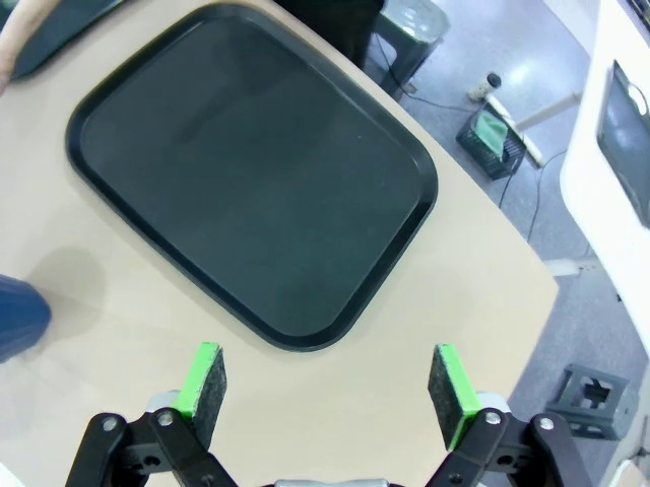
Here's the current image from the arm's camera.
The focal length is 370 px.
Input: distance from camera to the spot at pixel (485, 18)? (Unit: inches)
Output: 67.7
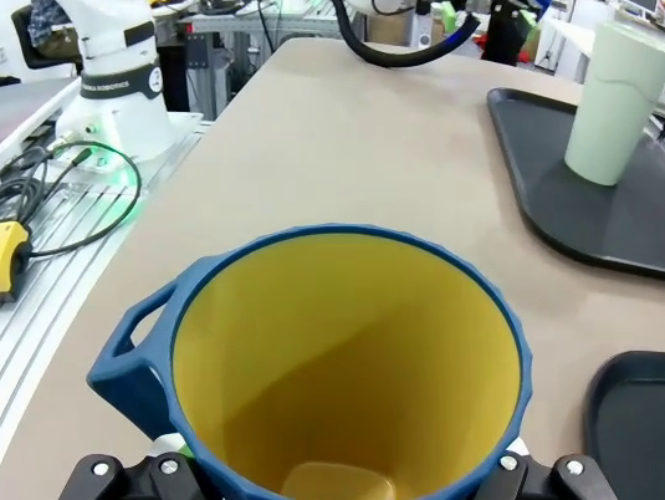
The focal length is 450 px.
Input: distance from camera to the spot at pixel (384, 144)? (Unit: inches)
Output: 16.9
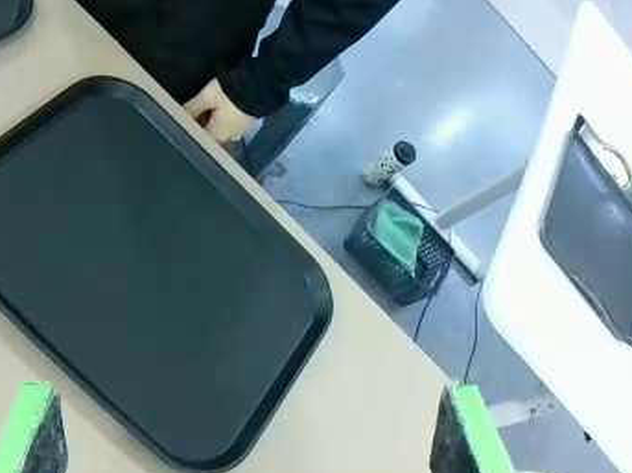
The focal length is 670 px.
Input: distance from camera to the spot at pixel (481, 103)? (Unit: inches)
Output: 107.0
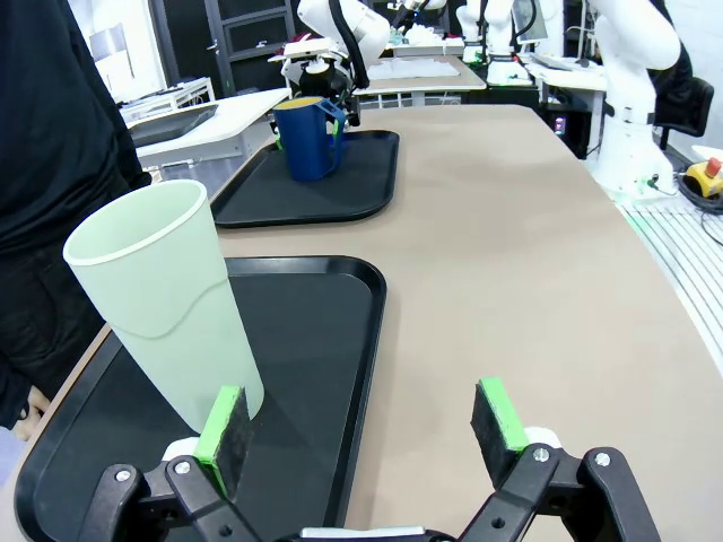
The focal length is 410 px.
Input: distance from camera to the spot at pixel (502, 95)? (Unit: inches)
Output: 65.5
